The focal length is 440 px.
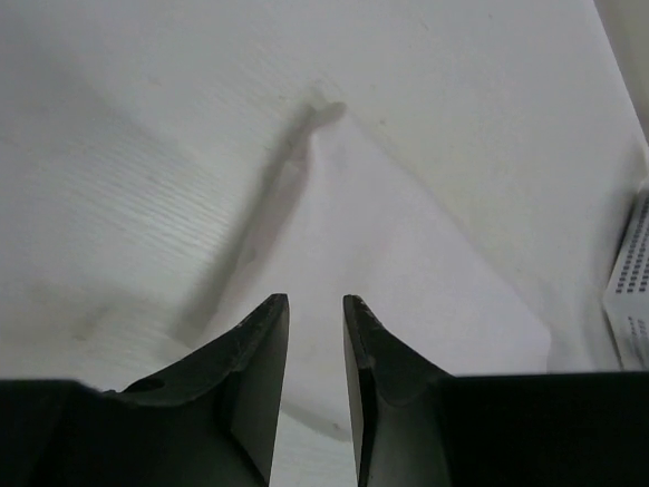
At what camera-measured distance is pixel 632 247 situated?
0.597m

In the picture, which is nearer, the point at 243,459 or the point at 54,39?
the point at 243,459

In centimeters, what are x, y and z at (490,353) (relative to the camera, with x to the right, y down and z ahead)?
(14.7, 9.8, 38.1)

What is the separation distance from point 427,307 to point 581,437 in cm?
29.5

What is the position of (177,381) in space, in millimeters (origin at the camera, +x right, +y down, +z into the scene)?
(-26, 24, 75)

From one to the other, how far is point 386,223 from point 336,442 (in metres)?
0.141

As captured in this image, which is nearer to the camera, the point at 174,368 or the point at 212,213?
the point at 174,368

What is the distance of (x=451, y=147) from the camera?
1.083ft

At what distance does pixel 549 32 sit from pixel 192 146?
1.351ft

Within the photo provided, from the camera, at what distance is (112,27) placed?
17.3 centimetres

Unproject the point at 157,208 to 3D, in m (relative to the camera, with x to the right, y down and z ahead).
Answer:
(-0.071, -0.015, 0.187)

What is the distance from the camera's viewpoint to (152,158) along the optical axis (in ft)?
0.606

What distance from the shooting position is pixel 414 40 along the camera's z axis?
29.7 cm

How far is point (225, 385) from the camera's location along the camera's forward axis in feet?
0.239

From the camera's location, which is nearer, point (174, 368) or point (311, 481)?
point (174, 368)

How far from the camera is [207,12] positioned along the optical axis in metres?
0.199

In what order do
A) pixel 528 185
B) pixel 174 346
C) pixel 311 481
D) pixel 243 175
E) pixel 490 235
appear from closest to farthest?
pixel 174 346 → pixel 243 175 → pixel 311 481 → pixel 490 235 → pixel 528 185

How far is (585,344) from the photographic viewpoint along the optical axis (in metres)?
0.543

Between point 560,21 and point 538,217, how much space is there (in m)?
0.211

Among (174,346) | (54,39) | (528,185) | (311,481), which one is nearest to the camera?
(54,39)

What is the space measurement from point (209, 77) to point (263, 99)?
1.18 inches

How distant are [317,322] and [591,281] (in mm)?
458

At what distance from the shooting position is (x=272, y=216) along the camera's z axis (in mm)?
226
